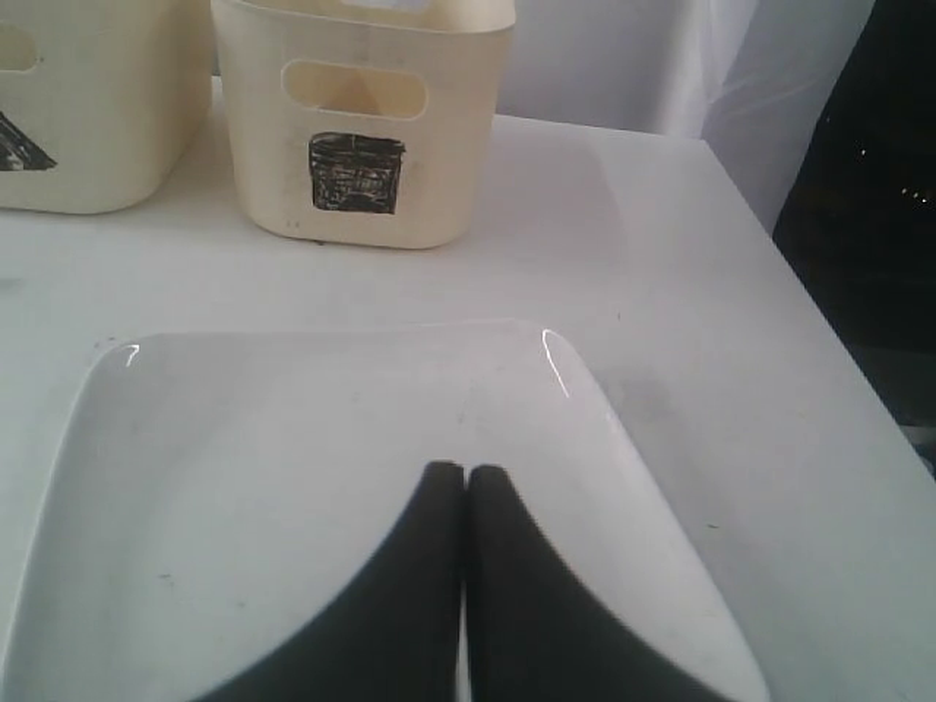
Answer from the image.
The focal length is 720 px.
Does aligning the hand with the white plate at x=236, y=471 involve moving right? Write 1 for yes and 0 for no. 0
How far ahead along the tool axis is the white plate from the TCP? about 18.6 cm
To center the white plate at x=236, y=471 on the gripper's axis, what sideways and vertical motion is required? left: 10.2 cm, down: 10.7 cm
